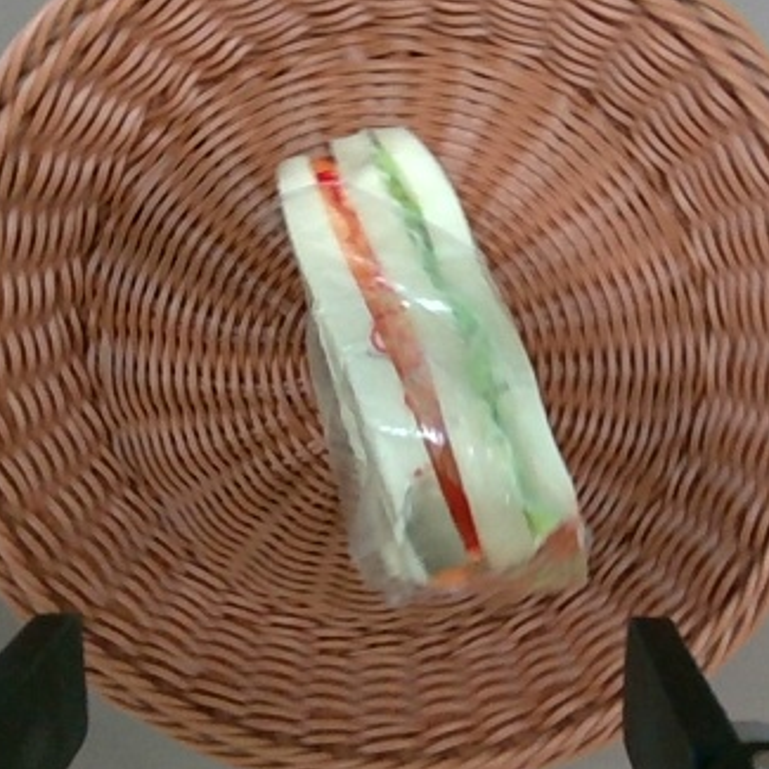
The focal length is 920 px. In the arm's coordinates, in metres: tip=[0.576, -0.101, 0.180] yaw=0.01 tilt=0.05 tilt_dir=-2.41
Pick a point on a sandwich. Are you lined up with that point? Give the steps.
Sandwich: at (424, 372)
Going straight down, the gripper lands at: (387, 505)
Offset right in the picture ≈ 0.008 m
Offset up in the picture ≈ 0.028 m
Picture right, in the arm's axes = (cos(yaw), sin(yaw)) = (cos(0.01), sin(0.01)) = (1.000, 0.010)
Picture up, in the arm's axes = (-sin(yaw), cos(yaw)) = (-0.010, 1.000)
Move = offset right × picture right + offset up × picture up = 0.008 × (1.000, 0.010) + 0.028 × (-0.010, 1.000) = (0.008, 0.028) m
New position = tip + move = (0.576, -0.101) + (0.008, 0.028) = (0.584, -0.073) m
Length of the move = √(0.008² + 0.028²) = 0.029 m
Lined up (within 0.02 m)? 0.029 ≥ 0.02, so no
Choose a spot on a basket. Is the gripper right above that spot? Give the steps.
Basket: at (93, 230)
Going straight down, the gripper lands at: (387, 505)
Offset right in the picture ≈ -0.108 m
Offset up in the picture ≈ 0.059 m
Picture right, in the arm's axes = (cos(yaw), sin(yaw)) = (cos(0.01), sin(0.01)) = (1.000, 0.010)
Picture up, in the arm's axes = (-sin(yaw), cos(yaw)) = (-0.010, 1.000)
Move = offset right × picture right + offset up × picture up = -0.108 × (1.000, 0.010) + 0.059 × (-0.010, 1.000) = (-0.109, 0.058) m
New position = tip + move = (0.576, -0.101) + (-0.109, 0.058) = (0.467, -0.043) m
Length of the move = √((-0.109)² + 0.058²) = 0.123 m
Lined up (within 0.02 m)? 0.123 ≥ 0.02, so no
